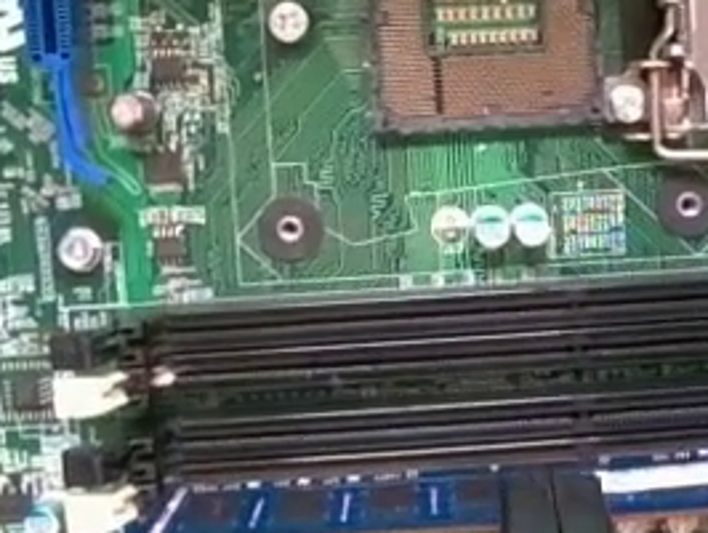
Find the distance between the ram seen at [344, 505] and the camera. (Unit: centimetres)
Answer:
18.5
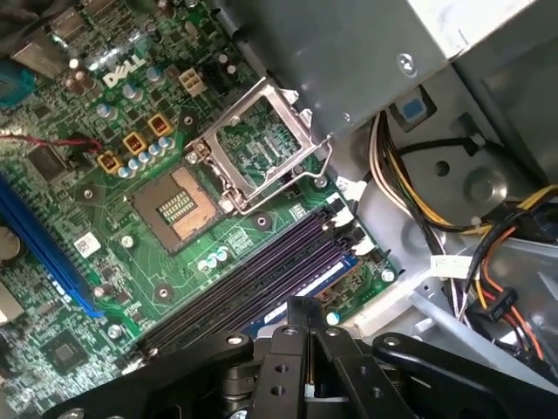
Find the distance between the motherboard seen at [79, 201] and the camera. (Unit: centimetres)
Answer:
20.7
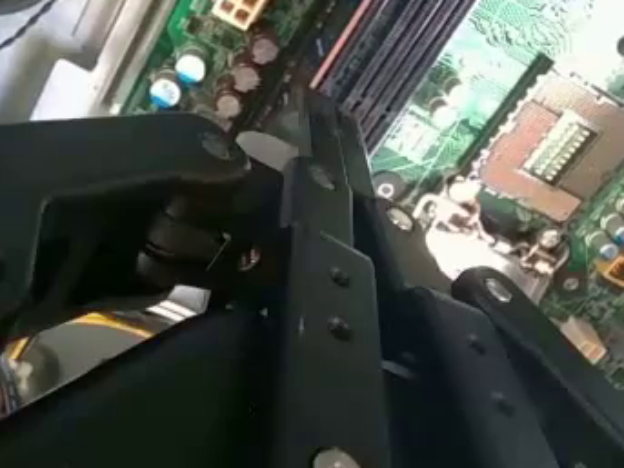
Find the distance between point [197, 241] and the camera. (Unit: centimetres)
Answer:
10.9
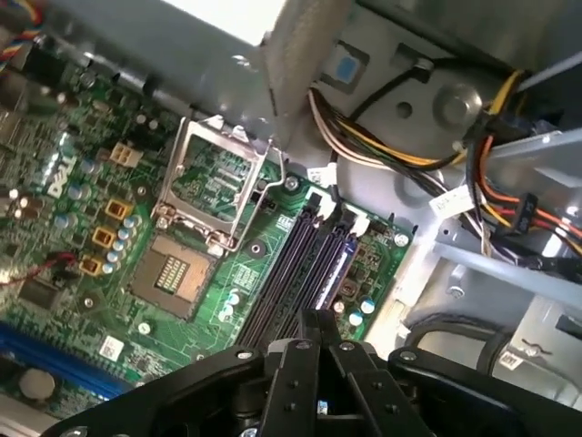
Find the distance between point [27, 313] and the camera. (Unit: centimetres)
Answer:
21.6
